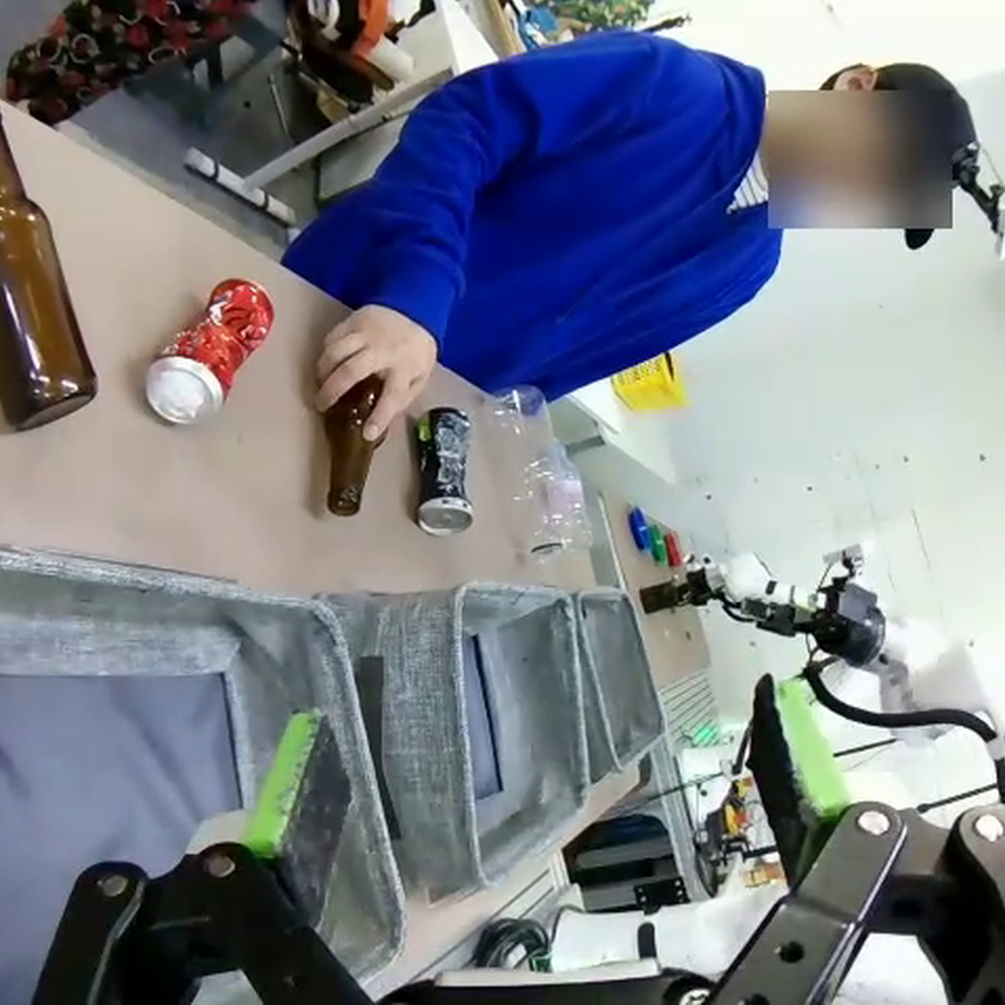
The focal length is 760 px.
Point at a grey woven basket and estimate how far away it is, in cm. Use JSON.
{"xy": [456, 842], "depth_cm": 47.4}
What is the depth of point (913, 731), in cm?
85.6
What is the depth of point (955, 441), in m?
2.958
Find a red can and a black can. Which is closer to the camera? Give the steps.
Red can: pixel (189, 376), depth ≈ 42.9 cm
Black can: pixel (441, 429), depth ≈ 77.1 cm
Depths: 42.9 < 77.1
Closer to the camera: red can
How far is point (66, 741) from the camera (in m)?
0.320
